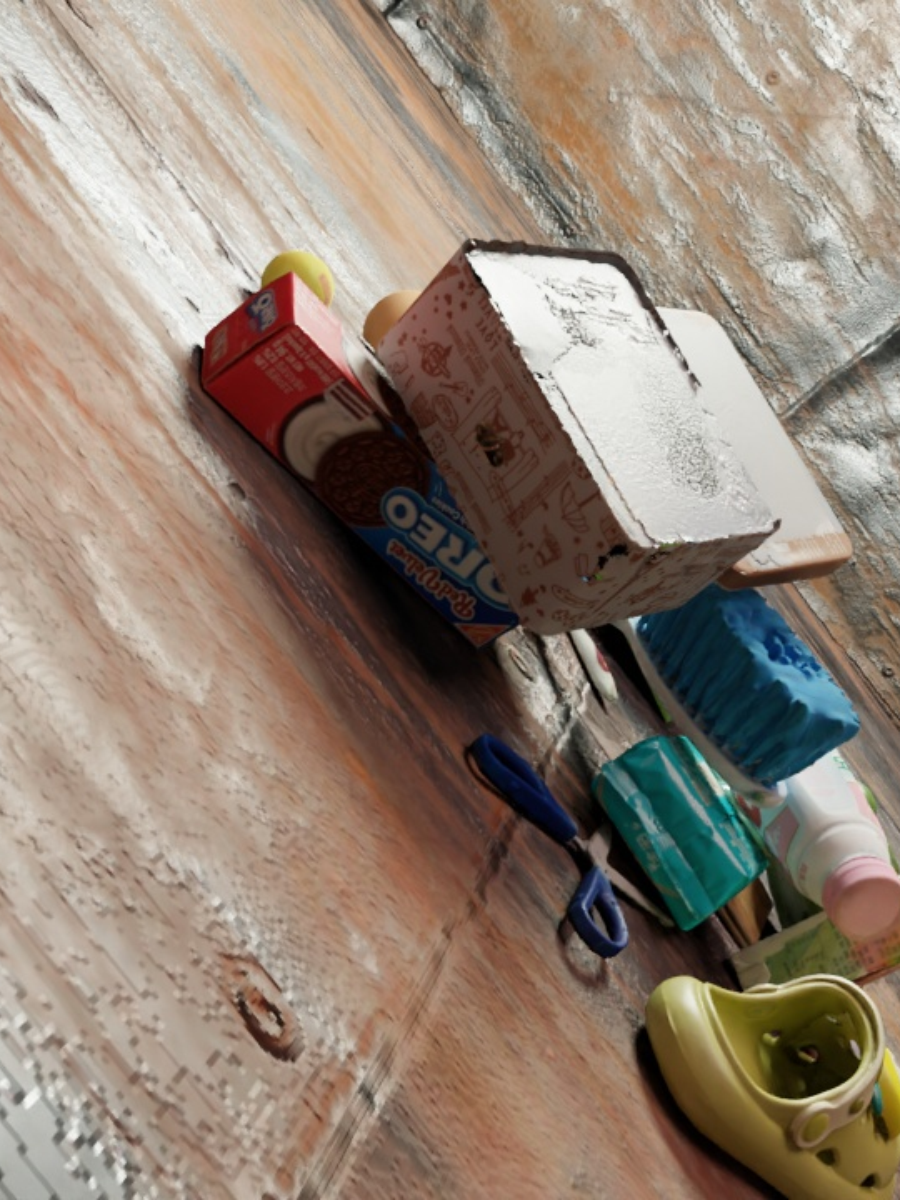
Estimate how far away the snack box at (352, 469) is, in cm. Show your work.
Opposite edges: (218, 321), (518, 621)
Physical size ≈ 20.8 cm
Apparent size = sqrt((518 - 218)^2 + (621 - 321)^2) = 424 px
Focal length ≈ 1530 px
Distance = focal length * physical size / apparent size = 1530 * 20.8 / 424 = 75.1 cm
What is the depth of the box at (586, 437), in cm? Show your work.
Opposite edges: (475, 242), (670, 609)
Physical size ≈ 21.6 cm
Apparent size = sqrt((670 - 475)^2 + (609 - 242)^2) = 416 px
Distance = focal length * physical size / apparent size = 1530 * 21.6 / 416 = 79.4 cm
